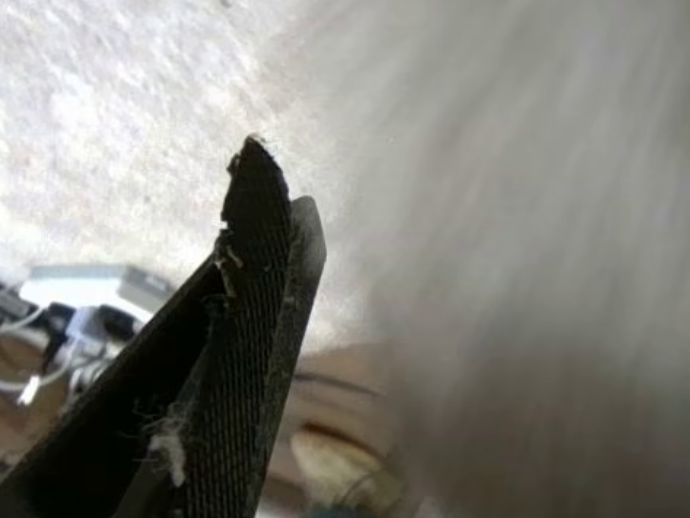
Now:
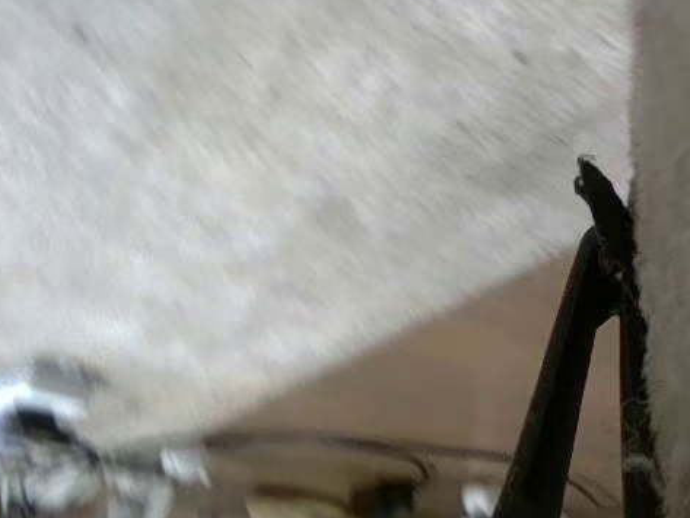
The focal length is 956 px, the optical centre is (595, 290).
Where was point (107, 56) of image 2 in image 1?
[245, 27]
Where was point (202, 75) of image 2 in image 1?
[328, 61]
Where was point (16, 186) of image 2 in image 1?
[141, 118]
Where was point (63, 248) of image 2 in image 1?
[172, 179]
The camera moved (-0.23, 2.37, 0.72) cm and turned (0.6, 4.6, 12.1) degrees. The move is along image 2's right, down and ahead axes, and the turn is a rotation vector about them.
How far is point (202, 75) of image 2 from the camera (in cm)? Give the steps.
Match in image 1: (328, 61)
Lens distortion: small
With the camera's turn undone = (328, 61) rotated by (-0.6, -4.6, -12.1) degrees = (202, 136)
Disparity in y = 136 − 75 = 61 px
Pixels from centre = 136 − 290 = -154 px
Depth = (focal length × move down − pixels from centre × move ahead) / disparity = (956 × 2.37 − (-154) × 0.72) / 61 = (2265.72 − (-110.88)) / 61 = 2376.6 / 61 = 39.0 cm
